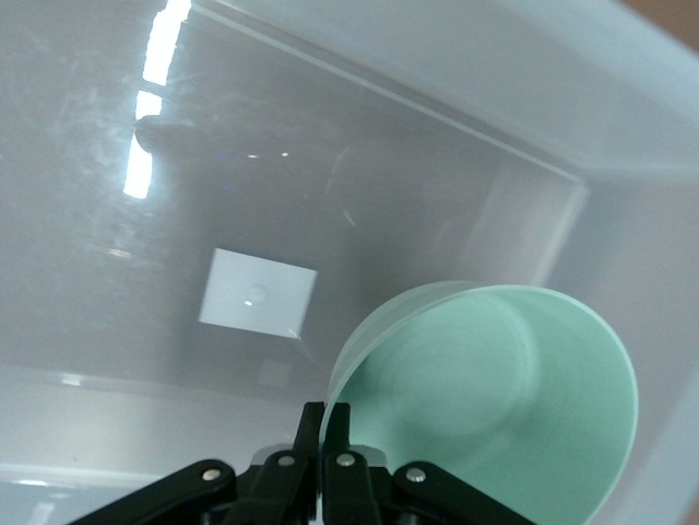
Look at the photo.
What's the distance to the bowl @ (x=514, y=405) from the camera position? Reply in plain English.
That's 19.7 centimetres.
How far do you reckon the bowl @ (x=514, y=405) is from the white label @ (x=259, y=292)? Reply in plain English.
Around 12.9 centimetres.
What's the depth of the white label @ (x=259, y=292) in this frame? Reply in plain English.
Approximately 19.2 centimetres.
